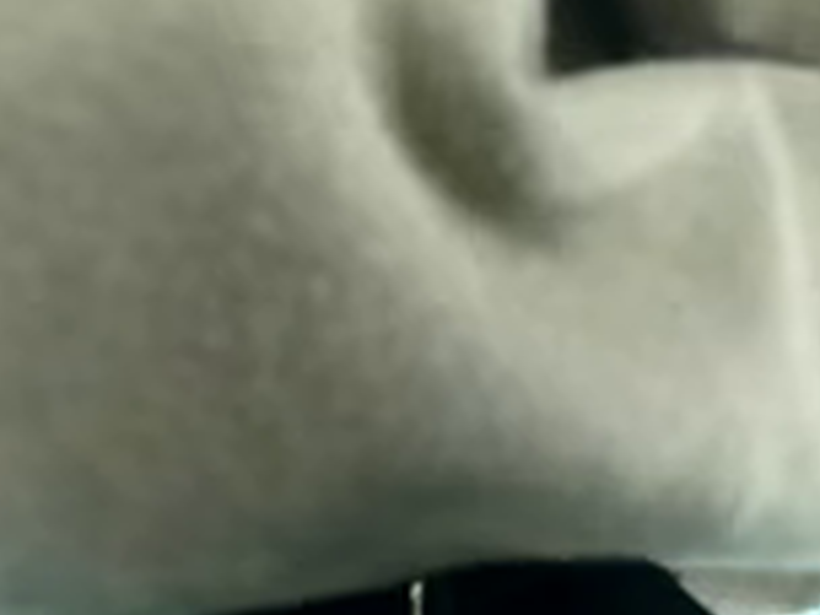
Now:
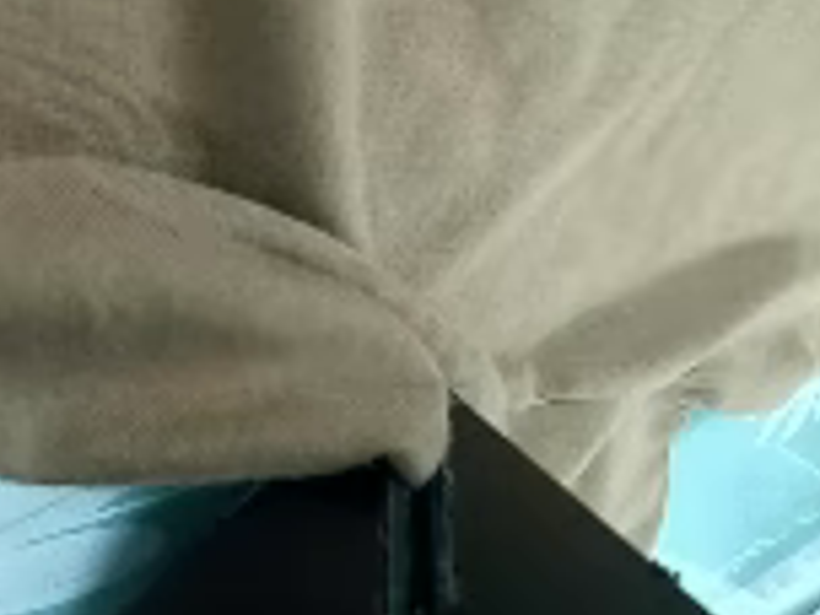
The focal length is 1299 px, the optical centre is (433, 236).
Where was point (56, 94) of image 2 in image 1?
out of view
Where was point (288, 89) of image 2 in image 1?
out of view
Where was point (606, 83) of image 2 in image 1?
out of view
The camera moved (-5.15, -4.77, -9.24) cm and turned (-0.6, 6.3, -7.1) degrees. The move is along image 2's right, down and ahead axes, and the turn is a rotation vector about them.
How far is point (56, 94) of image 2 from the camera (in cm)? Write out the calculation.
Same point in image 1: out of view, so can't triangulate
Depth ~ 14.6 cm
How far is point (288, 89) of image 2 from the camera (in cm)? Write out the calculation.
Same point in image 1: out of view, so can't triangulate
Depth ~ 16.5 cm
